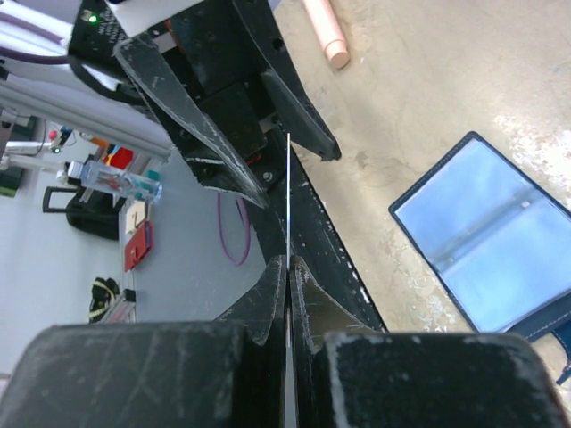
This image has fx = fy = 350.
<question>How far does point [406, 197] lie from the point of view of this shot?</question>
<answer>Depth: 33.7 cm.</answer>
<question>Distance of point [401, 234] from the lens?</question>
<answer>Roughly 33.7 cm from the viewpoint.</answer>
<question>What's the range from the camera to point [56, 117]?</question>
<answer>64.2 cm.</answer>
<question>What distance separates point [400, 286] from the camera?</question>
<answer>32.5 cm, roughly.</answer>
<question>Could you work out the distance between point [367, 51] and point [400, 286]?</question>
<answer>Around 28.8 cm.</answer>
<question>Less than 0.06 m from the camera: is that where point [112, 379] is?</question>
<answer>yes</answer>
